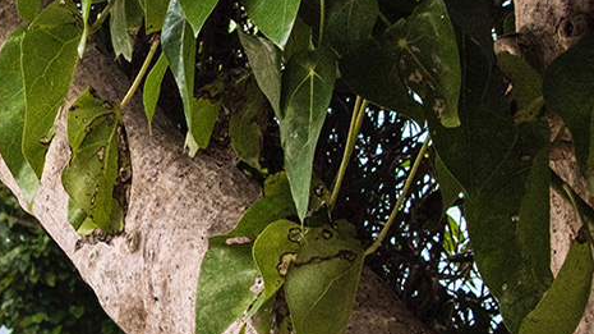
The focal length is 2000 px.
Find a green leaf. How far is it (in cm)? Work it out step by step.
Position in the image: (503, 202)
Edges: (479, 104), (516, 332)
Apparent span = √((516 - 479)² + (332 - 104)²) = 231 px
Actual span ≈ 17.1 cm
Depth = focal length · actual span / apparent span = 2000 · 17.1 / 231 = 148.1 cm
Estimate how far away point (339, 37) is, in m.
1.431
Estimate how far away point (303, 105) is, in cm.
143.1
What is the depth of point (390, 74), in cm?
145.4
